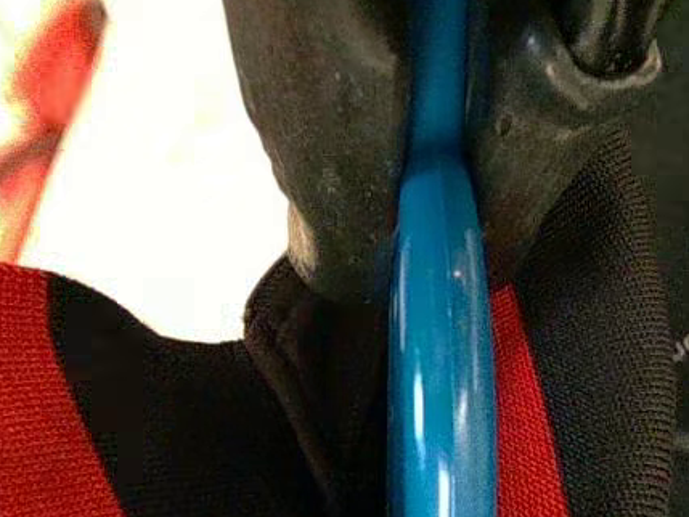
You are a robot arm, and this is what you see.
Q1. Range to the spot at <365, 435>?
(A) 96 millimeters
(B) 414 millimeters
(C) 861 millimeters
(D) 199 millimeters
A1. (A)

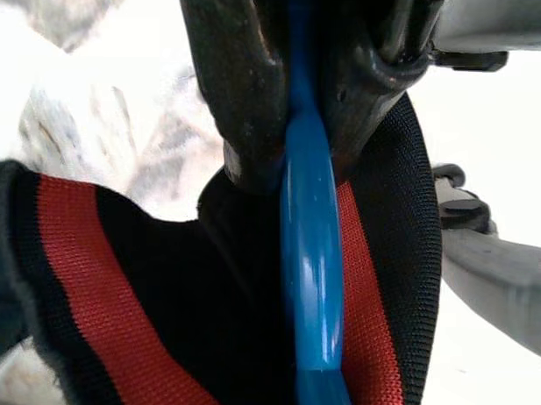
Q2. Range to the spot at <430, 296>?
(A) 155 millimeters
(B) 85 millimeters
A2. (B)

